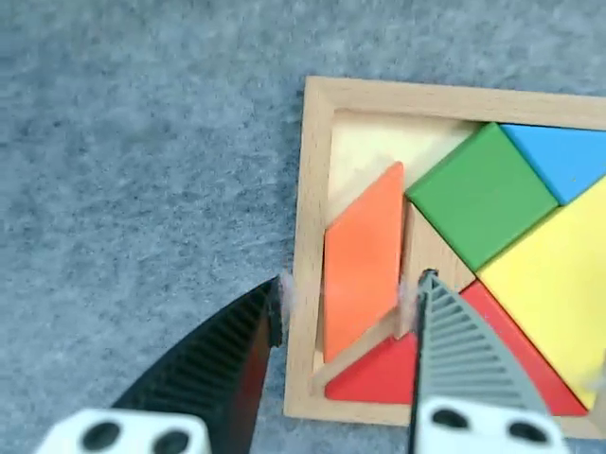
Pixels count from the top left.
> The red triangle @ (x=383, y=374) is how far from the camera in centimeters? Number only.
15.2
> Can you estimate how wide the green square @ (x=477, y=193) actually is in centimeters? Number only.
3.5
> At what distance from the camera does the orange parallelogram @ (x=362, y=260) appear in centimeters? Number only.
14.4
